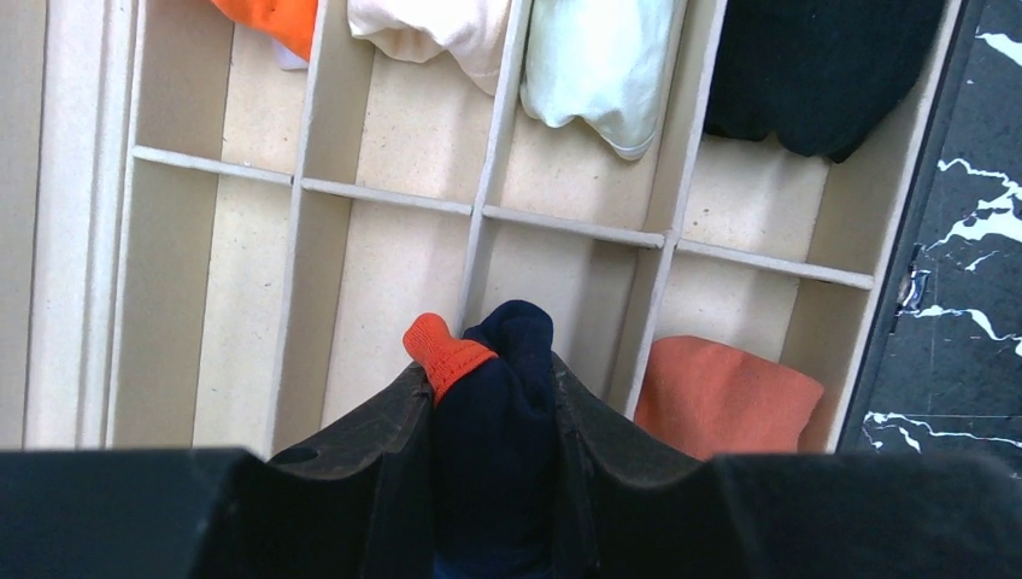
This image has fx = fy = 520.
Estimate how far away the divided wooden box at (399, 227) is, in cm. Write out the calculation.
Real size ≈ 23.8 cm
Edge pixels: (122, 227), (897, 227)
Apparent size = 897 - 122 = 775 px
Depth = focal length × real size / apparent size = 520 × 23.8 / 775 = 16.0 cm
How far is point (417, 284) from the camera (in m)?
0.207
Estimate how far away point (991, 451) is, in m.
0.193
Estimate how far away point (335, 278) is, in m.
0.202
